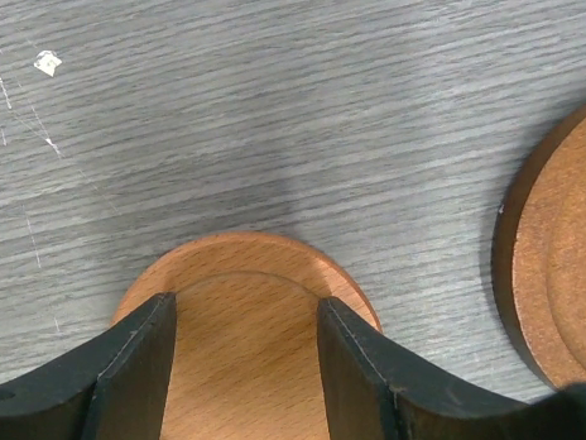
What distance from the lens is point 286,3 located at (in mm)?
149

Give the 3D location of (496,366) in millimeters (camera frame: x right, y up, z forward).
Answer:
(66, -47, 163)

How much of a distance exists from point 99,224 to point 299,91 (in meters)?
0.07

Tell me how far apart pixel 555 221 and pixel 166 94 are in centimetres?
12.0

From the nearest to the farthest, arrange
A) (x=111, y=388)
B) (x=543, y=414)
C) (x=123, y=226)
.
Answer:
1. (x=543, y=414)
2. (x=111, y=388)
3. (x=123, y=226)

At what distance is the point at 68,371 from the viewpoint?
82 millimetres

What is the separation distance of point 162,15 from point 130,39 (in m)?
0.01

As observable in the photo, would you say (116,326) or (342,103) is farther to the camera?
(342,103)

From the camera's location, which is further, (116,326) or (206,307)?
(206,307)

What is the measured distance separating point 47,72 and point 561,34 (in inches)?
6.06

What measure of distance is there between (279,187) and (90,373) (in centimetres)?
8.7

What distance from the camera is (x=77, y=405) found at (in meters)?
0.07

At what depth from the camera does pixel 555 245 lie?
150 millimetres

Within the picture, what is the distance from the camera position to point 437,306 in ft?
0.53

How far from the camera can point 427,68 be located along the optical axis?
15.4cm

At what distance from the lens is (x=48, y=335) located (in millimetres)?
153

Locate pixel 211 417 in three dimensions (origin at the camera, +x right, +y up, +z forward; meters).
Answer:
(-0.025, -0.062, 0.150)

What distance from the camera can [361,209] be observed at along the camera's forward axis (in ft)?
0.51

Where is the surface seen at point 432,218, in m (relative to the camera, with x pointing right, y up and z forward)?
(0.043, 0.000, 0.158)

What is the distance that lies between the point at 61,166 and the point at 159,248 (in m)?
0.04

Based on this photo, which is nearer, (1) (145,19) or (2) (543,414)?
(2) (543,414)

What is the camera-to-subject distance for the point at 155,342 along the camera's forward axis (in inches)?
4.58

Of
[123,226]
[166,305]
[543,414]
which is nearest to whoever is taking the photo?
[543,414]
